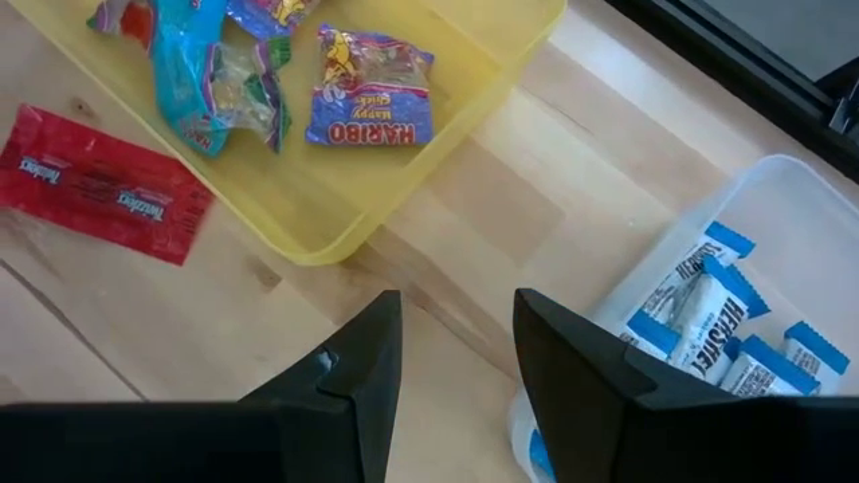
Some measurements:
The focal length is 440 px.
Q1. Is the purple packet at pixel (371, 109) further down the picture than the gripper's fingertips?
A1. No.

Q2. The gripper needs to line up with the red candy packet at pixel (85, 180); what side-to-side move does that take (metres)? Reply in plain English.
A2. Roughly 0.192 m left for the red candy packet at pixel (85, 180).

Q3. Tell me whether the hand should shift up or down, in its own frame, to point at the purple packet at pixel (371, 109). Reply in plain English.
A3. To aim directly at the purple packet at pixel (371, 109), the end effector must shift, in its own frame, up.

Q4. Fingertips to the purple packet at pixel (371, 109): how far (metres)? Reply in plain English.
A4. The gap is 0.165 m.

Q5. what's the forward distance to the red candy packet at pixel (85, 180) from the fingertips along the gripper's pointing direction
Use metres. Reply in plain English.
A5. 0.129 m.

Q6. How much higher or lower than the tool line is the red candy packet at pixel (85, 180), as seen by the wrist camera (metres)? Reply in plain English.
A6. You need 0.004 m up.

